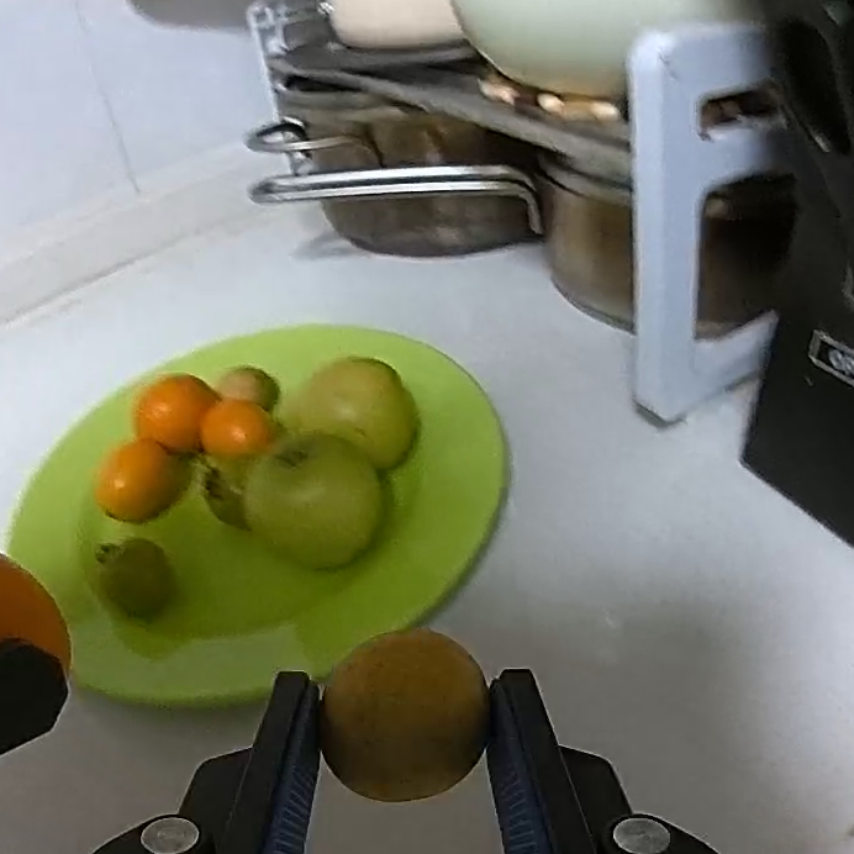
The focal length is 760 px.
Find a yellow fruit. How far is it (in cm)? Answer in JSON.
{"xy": [407, 699], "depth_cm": 10.9}
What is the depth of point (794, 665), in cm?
22.8
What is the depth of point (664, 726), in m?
0.223
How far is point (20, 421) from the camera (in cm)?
41.5
